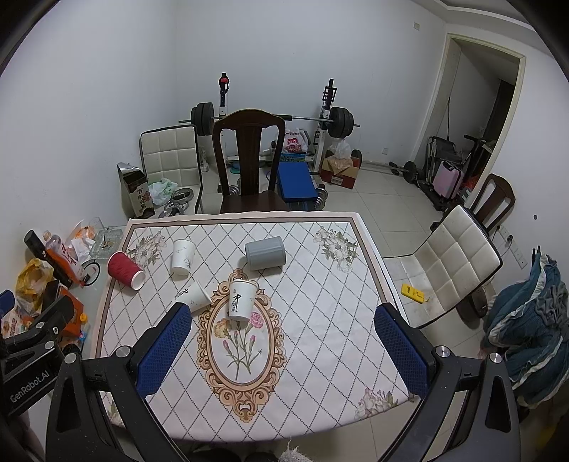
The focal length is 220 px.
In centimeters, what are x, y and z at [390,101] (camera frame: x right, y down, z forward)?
(126.6, -165.5, 197.1)

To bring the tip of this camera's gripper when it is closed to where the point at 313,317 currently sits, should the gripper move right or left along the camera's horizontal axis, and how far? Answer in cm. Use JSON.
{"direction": "right", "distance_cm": 7.8}

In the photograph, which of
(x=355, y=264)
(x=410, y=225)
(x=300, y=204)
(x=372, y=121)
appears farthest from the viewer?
(x=372, y=121)

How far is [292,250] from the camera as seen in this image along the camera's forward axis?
685 mm

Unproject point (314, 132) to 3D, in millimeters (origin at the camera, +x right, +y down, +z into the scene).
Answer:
(357, -1224, 2226)

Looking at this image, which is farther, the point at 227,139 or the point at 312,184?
the point at 227,139

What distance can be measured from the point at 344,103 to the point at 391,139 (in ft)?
2.817

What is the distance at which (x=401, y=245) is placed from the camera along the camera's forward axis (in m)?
1.763

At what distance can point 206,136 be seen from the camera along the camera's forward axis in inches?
78.26

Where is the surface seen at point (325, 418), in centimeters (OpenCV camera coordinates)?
(9.5, 39.9, 36.6)

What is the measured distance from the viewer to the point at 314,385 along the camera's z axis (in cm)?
42.4

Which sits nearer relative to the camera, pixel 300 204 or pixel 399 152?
pixel 300 204

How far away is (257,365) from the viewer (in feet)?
1.464

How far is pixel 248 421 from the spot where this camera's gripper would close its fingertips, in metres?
0.426

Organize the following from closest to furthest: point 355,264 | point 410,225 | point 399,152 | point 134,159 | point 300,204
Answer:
point 355,264
point 134,159
point 300,204
point 410,225
point 399,152

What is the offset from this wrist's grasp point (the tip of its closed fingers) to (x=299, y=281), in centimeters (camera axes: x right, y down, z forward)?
(4.7, 7.7, 48.3)

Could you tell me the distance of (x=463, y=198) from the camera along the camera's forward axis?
6.483 ft

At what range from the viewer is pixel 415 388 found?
0.060 m

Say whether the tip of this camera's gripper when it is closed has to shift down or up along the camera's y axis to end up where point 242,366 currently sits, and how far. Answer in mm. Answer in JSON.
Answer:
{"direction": "down", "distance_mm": 253}

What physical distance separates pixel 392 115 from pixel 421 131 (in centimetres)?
56.3

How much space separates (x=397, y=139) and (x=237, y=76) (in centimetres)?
210.7

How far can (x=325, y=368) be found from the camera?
45.3 centimetres

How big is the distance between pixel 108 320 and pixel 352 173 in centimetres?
226.1

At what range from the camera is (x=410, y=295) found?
936 millimetres

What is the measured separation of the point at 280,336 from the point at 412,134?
3.040m

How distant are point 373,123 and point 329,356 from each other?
2.616m
